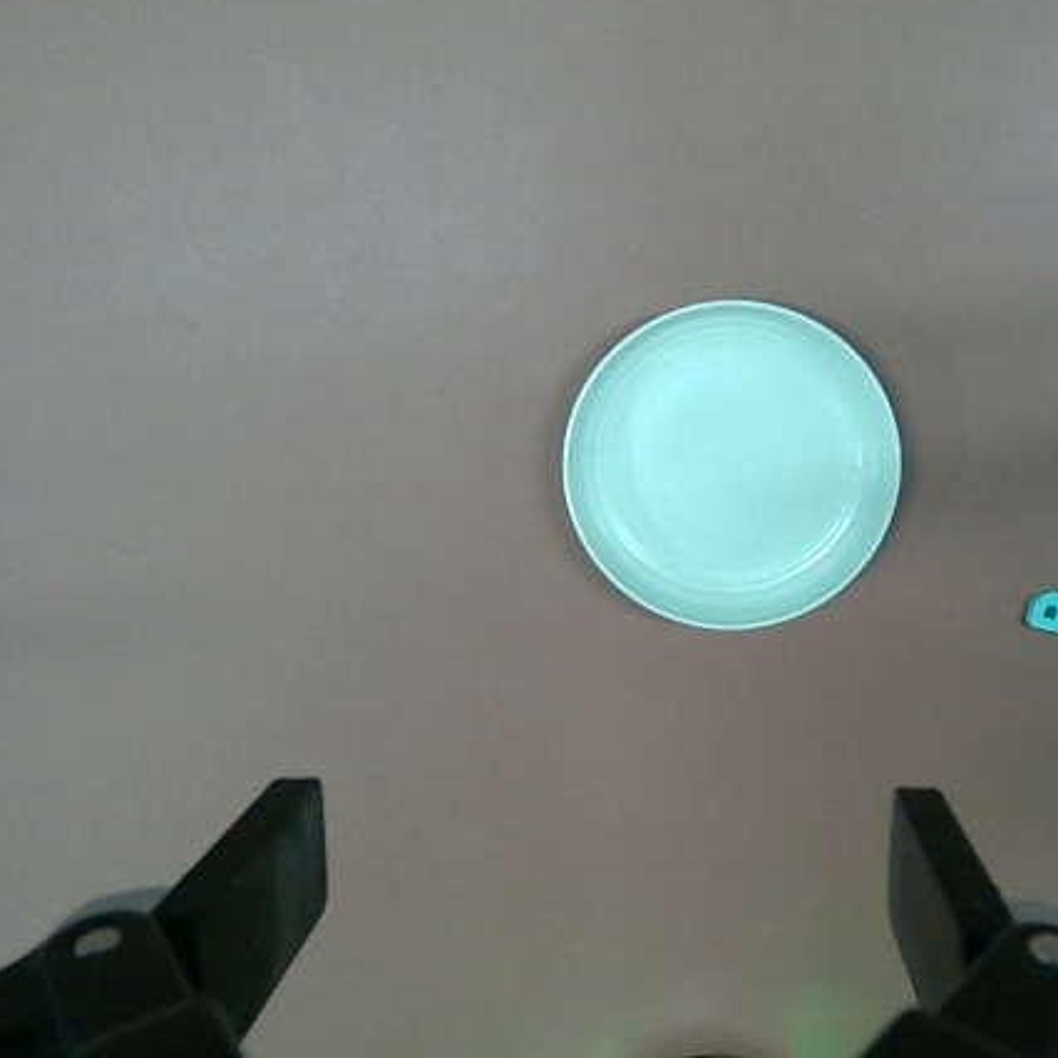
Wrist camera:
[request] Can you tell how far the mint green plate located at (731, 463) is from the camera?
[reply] 58.8cm
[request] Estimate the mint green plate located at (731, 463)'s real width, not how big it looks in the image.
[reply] 19.9cm
